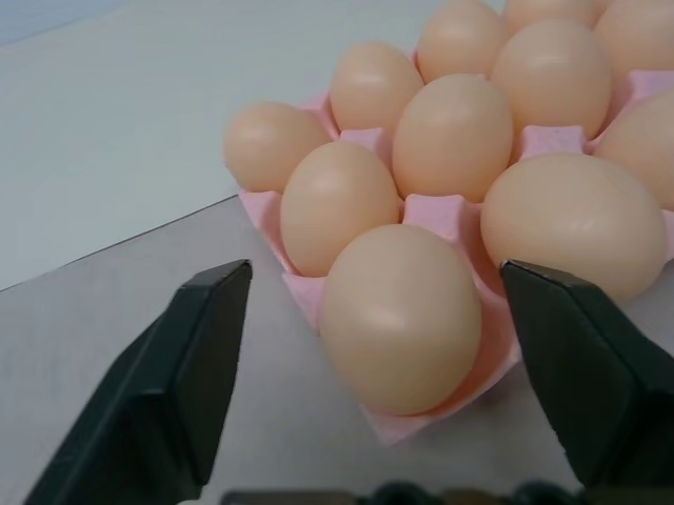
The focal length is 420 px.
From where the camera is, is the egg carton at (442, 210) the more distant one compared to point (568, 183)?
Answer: yes
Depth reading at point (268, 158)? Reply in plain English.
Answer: From the viewpoint of this photo, point (268, 158) is 15.0cm away.
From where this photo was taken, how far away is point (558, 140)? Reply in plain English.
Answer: The estimated depth of point (558, 140) from the camera is 12.8cm.
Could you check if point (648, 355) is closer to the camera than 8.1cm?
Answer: yes
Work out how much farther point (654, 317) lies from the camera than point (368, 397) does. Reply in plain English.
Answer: From the camera, point (654, 317) is more distant than point (368, 397) by 2.3cm.
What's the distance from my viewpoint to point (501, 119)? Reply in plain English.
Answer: The picture puts point (501, 119) at a depth of 13.2cm.
